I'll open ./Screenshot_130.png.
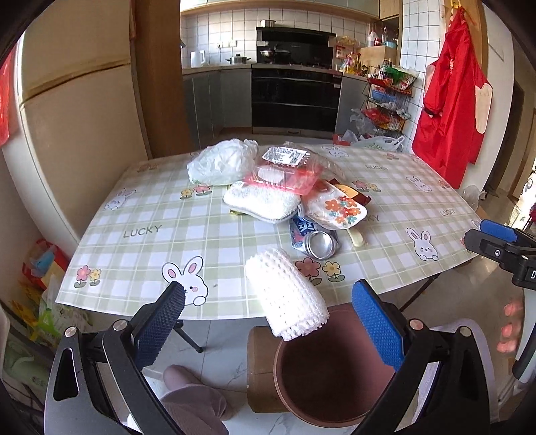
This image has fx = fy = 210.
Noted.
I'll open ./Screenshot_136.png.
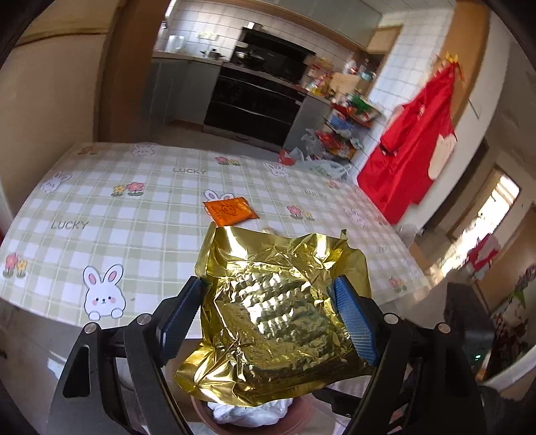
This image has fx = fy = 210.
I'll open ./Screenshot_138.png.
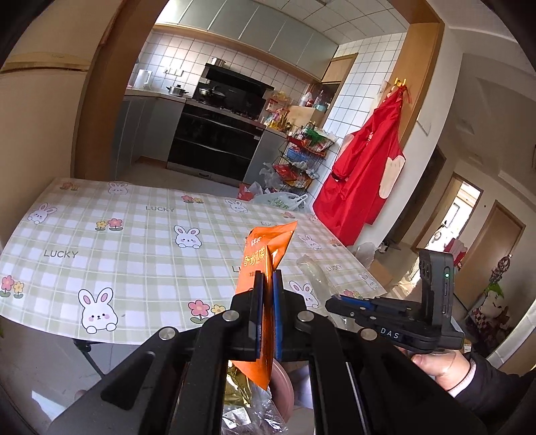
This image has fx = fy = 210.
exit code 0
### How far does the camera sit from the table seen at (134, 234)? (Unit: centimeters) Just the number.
43.2

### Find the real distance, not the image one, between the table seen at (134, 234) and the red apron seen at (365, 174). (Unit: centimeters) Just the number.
106.7

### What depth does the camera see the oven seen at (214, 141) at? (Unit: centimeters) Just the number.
203.4

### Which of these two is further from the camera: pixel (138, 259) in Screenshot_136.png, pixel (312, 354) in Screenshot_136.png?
pixel (138, 259) in Screenshot_136.png

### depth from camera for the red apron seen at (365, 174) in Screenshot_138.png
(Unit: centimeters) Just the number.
99.8

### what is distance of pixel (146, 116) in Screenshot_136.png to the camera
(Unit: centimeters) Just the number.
108.3

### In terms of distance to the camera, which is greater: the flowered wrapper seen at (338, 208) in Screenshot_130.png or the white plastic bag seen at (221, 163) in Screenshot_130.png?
white plastic bag

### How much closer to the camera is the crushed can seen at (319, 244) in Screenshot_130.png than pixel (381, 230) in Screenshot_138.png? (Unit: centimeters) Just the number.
97.4

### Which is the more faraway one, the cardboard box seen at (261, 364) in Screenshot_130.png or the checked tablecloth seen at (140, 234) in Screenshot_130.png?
cardboard box

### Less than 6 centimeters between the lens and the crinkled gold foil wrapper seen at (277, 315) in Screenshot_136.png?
no

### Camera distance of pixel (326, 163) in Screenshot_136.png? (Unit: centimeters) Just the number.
149.8

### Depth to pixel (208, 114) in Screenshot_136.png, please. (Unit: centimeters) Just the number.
186.9

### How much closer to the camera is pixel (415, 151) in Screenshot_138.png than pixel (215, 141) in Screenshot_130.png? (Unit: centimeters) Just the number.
83.8

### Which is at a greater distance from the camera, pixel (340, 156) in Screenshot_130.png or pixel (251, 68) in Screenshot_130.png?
pixel (251, 68) in Screenshot_130.png

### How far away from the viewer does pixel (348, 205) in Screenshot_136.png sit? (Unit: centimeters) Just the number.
72.0

